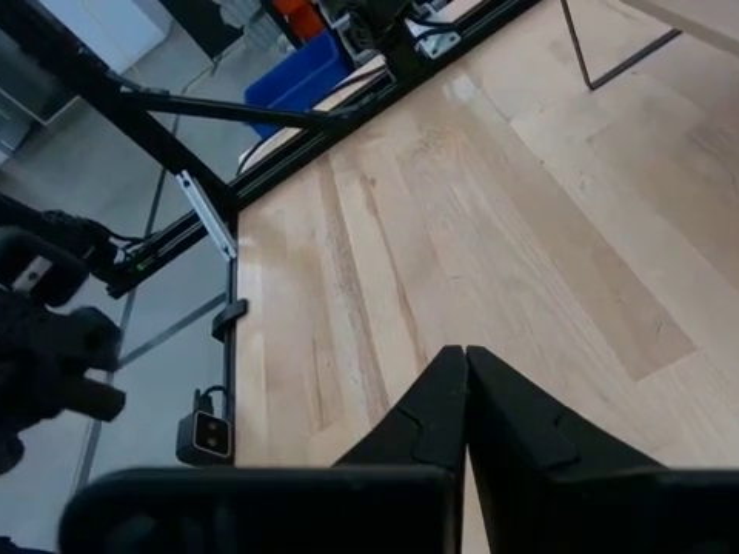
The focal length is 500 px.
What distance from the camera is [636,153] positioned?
0.444 m

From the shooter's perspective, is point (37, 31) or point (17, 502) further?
point (17, 502)

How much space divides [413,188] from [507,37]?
11.10 inches

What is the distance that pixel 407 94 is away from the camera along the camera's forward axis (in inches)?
30.09

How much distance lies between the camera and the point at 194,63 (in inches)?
191.13

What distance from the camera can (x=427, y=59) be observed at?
73.7 centimetres

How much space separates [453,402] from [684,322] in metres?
0.335

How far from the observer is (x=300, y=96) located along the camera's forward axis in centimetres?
252.4

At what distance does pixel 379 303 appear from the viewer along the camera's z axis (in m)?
0.531

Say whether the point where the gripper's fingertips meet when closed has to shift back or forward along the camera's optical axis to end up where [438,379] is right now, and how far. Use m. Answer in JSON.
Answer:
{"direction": "back", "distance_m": 0.022}

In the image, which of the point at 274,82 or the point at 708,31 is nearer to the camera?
the point at 708,31

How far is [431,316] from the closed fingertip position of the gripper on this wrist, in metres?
0.373

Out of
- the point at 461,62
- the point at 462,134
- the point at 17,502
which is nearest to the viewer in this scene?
the point at 462,134

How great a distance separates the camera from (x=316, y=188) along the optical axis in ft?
2.474

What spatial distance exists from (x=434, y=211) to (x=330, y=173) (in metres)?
0.251

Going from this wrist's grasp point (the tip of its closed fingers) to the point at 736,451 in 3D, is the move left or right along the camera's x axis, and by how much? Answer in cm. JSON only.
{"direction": "right", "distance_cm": 19.9}

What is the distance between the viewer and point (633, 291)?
0.370 meters

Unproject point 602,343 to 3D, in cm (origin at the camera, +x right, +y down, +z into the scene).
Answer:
(17.7, 5.1, 36.1)

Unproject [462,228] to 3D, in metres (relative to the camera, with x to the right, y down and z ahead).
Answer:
(0.100, -0.051, 0.522)

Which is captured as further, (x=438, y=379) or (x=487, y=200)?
(x=487, y=200)

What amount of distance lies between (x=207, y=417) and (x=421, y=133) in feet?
1.457

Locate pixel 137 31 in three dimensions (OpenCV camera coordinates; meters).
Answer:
(-2.224, -2.376, 4.997)

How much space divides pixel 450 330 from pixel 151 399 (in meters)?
2.228

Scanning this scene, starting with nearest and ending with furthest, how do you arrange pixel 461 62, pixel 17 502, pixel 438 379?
pixel 438 379
pixel 461 62
pixel 17 502

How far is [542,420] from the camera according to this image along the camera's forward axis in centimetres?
6.8

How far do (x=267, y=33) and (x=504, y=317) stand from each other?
3.011 metres

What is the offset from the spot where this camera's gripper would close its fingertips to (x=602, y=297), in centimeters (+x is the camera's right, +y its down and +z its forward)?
(16.7, -0.2, 27.4)
